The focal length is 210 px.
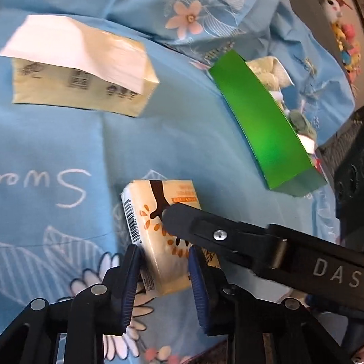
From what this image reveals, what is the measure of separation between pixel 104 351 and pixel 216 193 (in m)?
0.168

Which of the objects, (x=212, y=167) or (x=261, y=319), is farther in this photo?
(x=212, y=167)

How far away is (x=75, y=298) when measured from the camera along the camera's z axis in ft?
0.212

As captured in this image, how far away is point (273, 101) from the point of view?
0.272m

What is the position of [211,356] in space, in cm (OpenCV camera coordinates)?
(2.9, 14.8, 13.0)

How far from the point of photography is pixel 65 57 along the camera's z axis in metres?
0.102

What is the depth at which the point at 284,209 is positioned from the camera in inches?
11.49

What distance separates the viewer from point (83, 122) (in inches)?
5.96

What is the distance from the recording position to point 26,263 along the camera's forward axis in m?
0.085

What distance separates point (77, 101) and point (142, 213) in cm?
11.1

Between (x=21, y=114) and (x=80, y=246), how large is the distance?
0.385ft

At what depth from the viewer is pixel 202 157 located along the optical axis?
220 mm

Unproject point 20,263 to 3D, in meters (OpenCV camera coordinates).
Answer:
(-0.090, 0.044, 0.083)

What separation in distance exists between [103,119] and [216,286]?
153 mm

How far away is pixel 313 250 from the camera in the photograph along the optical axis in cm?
5.5

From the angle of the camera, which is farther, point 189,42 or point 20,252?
point 189,42

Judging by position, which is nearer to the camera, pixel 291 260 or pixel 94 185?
pixel 291 260
